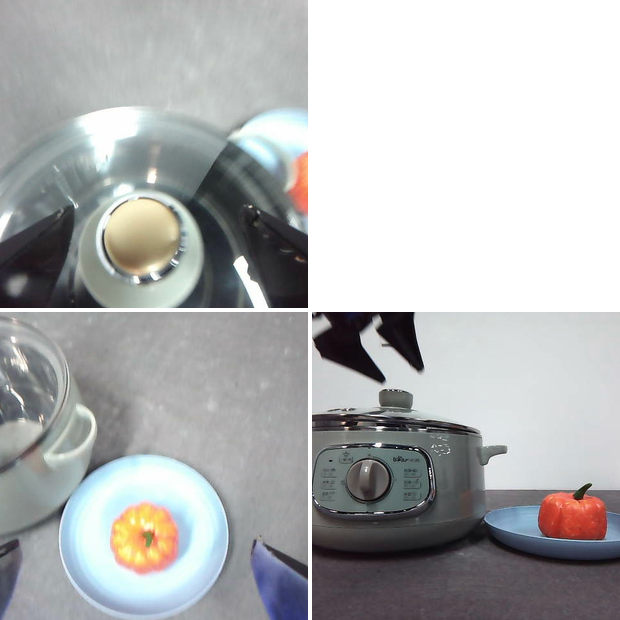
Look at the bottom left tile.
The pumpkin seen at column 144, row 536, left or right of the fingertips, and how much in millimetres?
right by 8 mm
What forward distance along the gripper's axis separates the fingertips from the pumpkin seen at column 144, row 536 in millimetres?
approximately 189 mm
